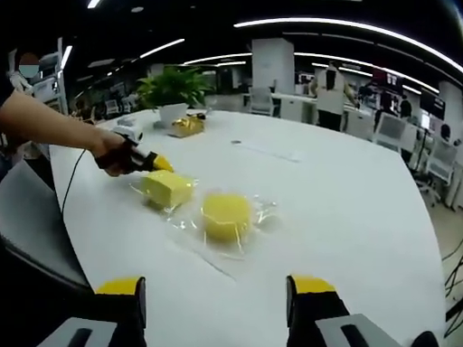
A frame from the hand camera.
The width of the round yellow block is 7.5 cm.
The distance separating the counter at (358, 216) and the round yellow block at (226, 216) is roughly 26.8 cm.
